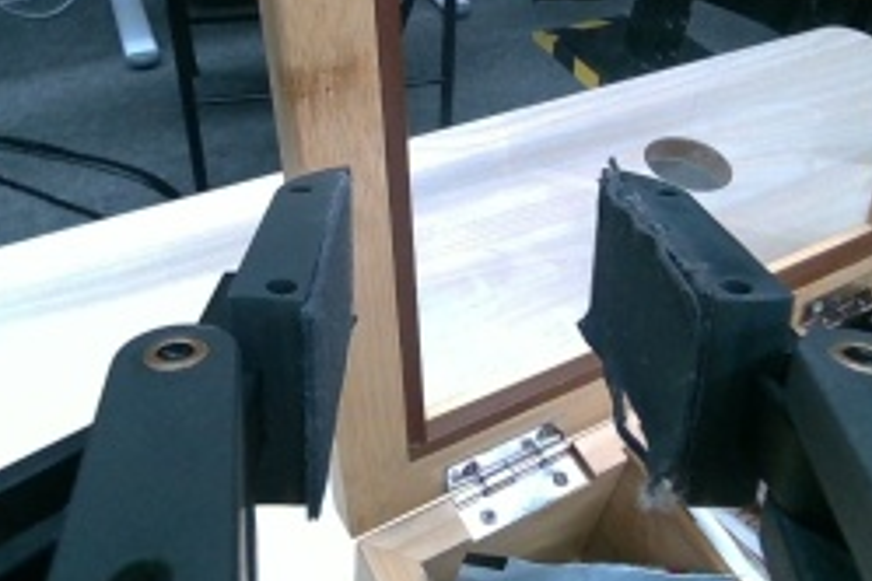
- Width across the hinge at (x=523, y=474), please. (in cm) No need to be exact. Say it as you would aloud.
- two centimetres
- How far from the camera would you say the hinge at (x=523, y=474) is in cm? No need to be exact. Say it as you would aloud.
- twenty-one centimetres
